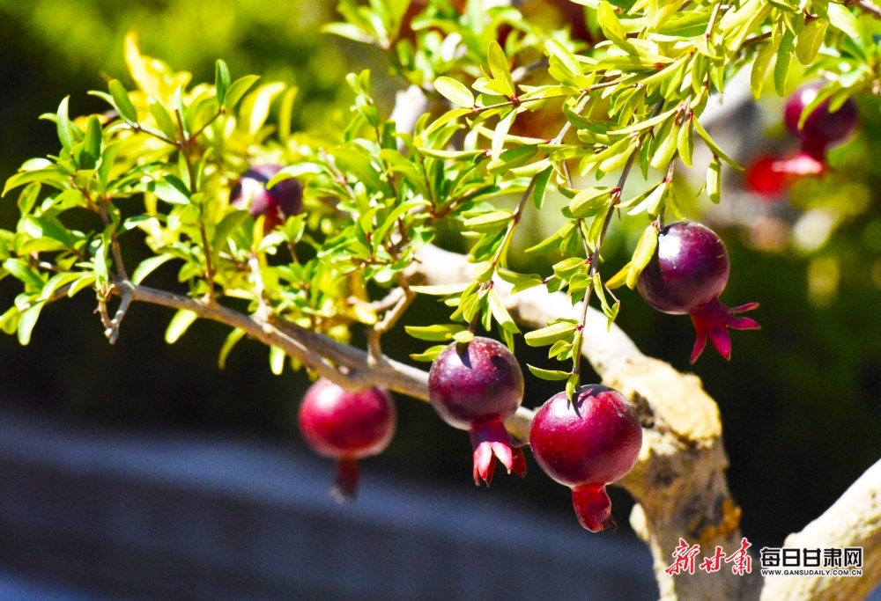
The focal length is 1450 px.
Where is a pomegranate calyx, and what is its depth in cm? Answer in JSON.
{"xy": [719, 326], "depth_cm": 57.5}
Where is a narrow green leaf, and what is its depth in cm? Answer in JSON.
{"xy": [642, 254], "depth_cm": 55.5}
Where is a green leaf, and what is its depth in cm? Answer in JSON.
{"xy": [783, 62], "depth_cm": 55.6}
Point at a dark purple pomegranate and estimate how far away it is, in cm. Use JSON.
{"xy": [479, 399], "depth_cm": 56.6}
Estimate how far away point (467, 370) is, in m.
0.57
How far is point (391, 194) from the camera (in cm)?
66.8
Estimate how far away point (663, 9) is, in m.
0.55
